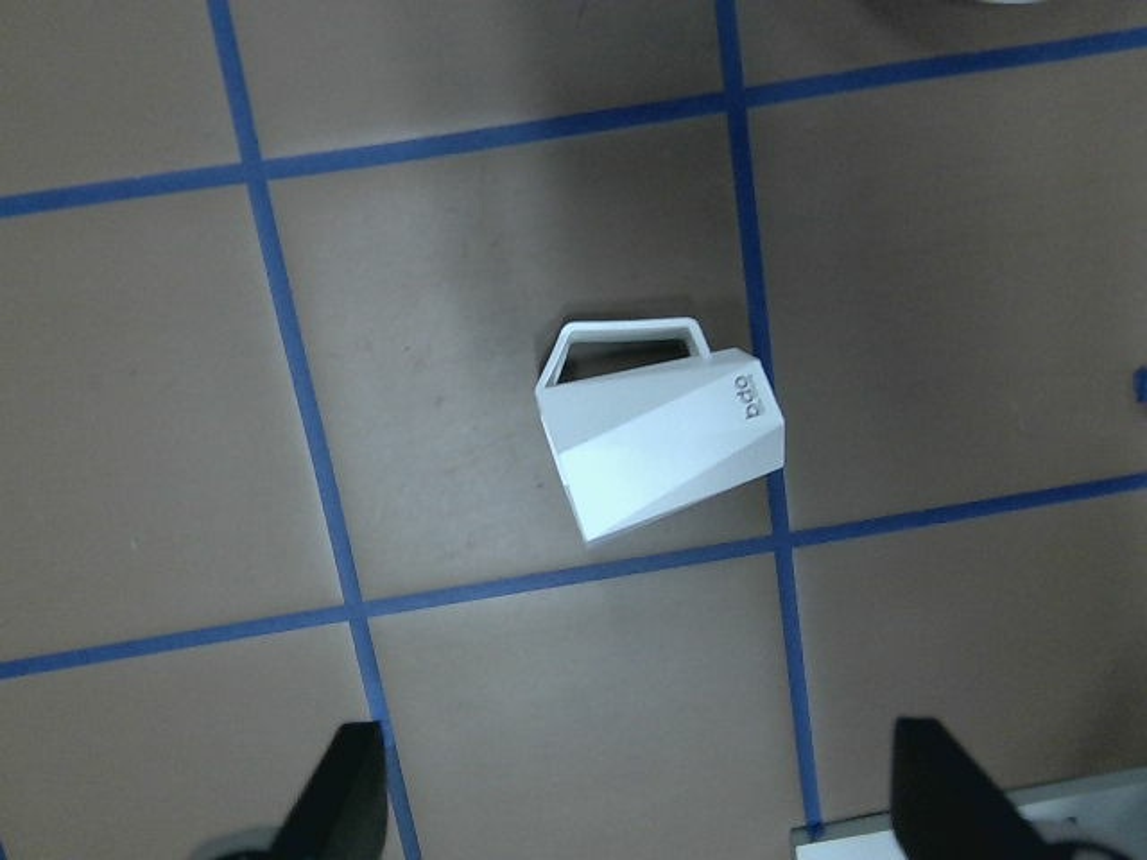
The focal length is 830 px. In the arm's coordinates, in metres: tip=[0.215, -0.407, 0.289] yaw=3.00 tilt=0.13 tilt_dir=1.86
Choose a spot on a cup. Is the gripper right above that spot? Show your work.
Cup: pixel (660, 450)
Going straight down, the gripper lands at: (580, 457)
Offset right in the picture ≈ 0.036 m
Offset up in the picture ≈ 0.001 m
Picture right, in the arm's axes = (cos(yaw), sin(yaw)) = (cos(3.00), sin(3.00)) = (-0.990, 0.141)
Picture up, in the arm's axes = (-sin(yaw), cos(yaw)) = (-0.141, -0.990)
Move = offset right × picture right + offset up × picture up = 0.036 × (-0.990, 0.141) + 0.001 × (-0.141, -0.990) = (-0.036, 0.004) m
New position = tip + move = (0.215, -0.407) + (-0.036, 0.004) = (0.179, -0.403) m
Length of the move = √((-0.036)² + 0.004²) = 0.036 m
Lined up (within 0.02 m)? 0.036 ≥ 0.02, so no
